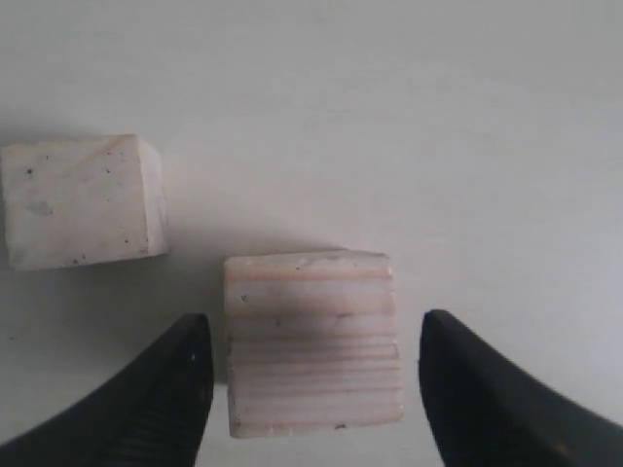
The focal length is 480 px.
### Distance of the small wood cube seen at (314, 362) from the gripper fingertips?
0.02 metres

